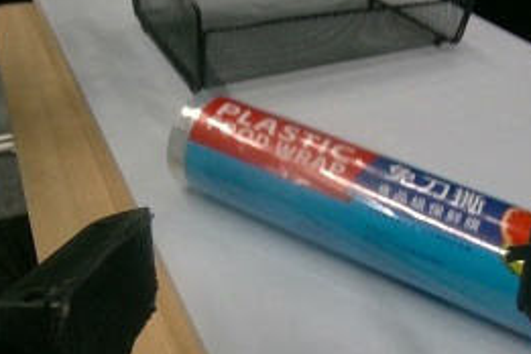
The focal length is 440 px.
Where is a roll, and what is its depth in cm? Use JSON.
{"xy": [340, 202], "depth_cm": 22.5}
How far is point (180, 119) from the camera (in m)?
0.247
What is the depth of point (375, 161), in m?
0.230
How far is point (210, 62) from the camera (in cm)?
35.2
